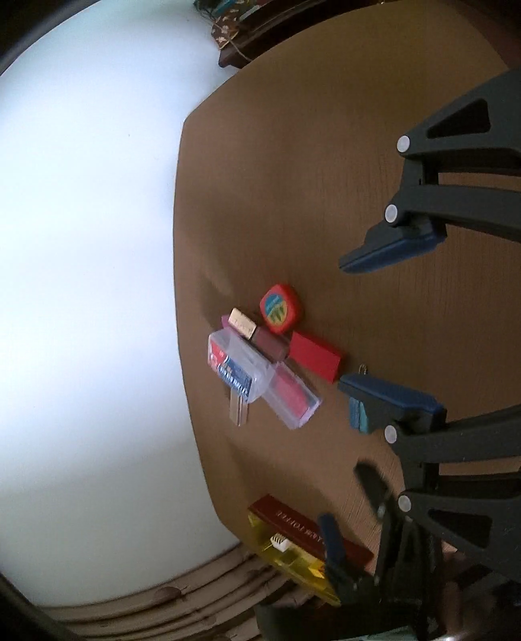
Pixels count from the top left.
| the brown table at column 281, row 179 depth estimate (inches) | 9.8 |
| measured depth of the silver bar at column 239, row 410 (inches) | 14.2 |
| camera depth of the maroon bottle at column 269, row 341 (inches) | 11.1 |
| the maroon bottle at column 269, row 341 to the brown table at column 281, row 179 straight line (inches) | 7.4 |
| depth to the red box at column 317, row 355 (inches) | 9.5 |
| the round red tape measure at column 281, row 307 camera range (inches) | 10.1 |
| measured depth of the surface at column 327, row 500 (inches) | 10.9 |
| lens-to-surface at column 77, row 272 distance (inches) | 14.0 |
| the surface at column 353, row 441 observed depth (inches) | 9.3 |
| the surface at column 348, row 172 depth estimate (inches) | 7.5 |
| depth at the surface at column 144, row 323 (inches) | 18.6 |
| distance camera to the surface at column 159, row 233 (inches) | 18.3 |
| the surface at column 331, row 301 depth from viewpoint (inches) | 9.1 |
